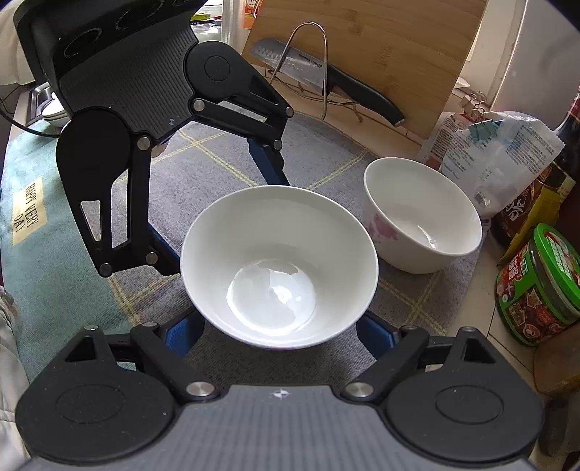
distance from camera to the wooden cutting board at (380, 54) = 264 mm
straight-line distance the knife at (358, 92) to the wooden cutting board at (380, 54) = 67 mm
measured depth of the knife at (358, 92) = 286 mm
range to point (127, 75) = 102 mm
